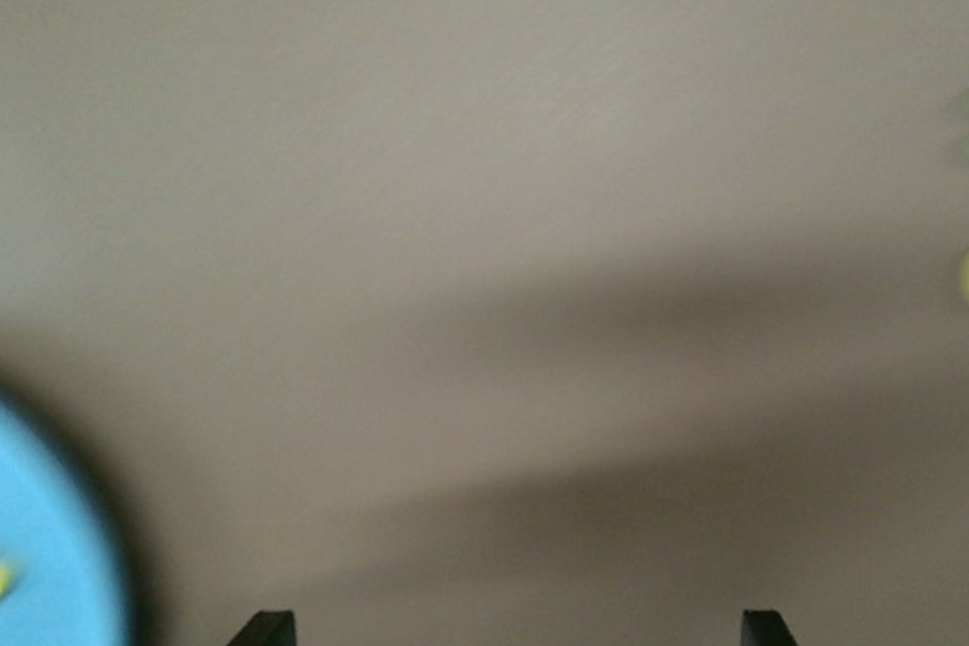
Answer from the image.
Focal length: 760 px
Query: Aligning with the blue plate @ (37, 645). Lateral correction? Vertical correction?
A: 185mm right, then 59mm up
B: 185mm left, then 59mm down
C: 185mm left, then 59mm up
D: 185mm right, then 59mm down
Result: B
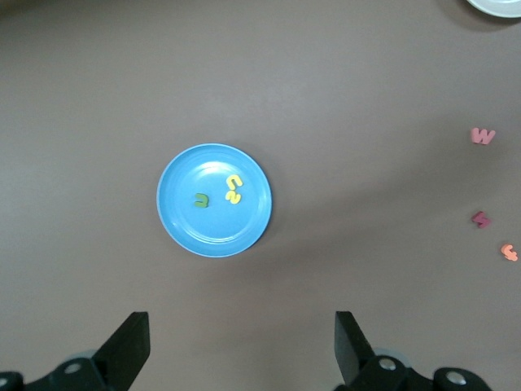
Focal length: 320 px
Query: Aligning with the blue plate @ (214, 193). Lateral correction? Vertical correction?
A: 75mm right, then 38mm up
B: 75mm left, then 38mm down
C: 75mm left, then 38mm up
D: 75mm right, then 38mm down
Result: C
